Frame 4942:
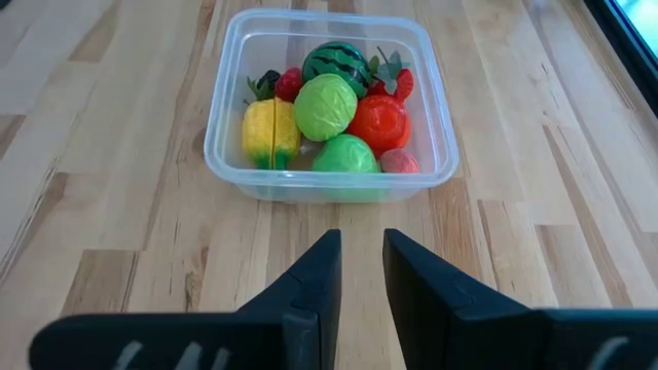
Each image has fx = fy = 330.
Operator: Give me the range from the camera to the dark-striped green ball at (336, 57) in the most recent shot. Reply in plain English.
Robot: Its depth is about 27.6 cm.
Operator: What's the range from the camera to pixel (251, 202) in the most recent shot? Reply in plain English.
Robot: Roughly 27.5 cm from the viewpoint.
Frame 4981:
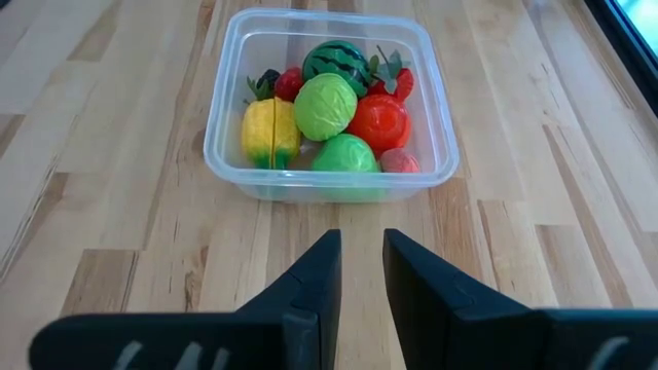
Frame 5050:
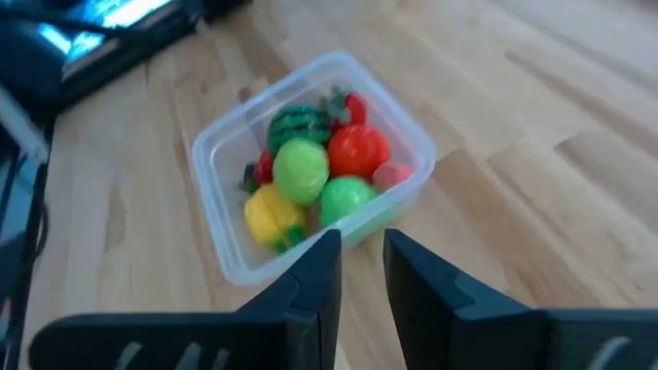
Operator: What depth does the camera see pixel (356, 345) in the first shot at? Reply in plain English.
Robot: Roughly 23.0 cm.
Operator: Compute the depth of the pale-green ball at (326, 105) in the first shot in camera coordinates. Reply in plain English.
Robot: The camera is 24.3 cm from the pale-green ball at (326, 105) in the first shot.
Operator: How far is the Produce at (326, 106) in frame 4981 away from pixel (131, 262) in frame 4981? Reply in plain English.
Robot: Roughly 18.2 cm in a straight line.
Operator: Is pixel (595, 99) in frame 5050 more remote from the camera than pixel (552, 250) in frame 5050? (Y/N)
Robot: Y
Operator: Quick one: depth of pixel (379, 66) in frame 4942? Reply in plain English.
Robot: It's about 29.1 cm away.
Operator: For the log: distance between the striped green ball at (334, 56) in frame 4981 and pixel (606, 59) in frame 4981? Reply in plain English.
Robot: Around 37.9 cm.
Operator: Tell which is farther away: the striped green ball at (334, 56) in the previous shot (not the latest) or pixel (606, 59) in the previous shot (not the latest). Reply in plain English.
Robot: Pixel (606, 59) in the previous shot (not the latest) is the more distant one.
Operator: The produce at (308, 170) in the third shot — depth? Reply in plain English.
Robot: 25.7 cm, roughly.
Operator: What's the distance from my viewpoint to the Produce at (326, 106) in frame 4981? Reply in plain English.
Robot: 24.3 cm or so.
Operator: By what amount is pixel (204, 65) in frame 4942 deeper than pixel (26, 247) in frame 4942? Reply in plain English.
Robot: I'd say 10.5 cm.
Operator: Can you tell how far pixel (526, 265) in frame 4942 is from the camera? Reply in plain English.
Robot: I'd estimate 27.2 cm.
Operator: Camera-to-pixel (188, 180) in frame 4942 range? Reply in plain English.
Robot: Roughly 28.0 cm.
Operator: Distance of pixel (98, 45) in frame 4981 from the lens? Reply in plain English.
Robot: Close to 34.5 cm.
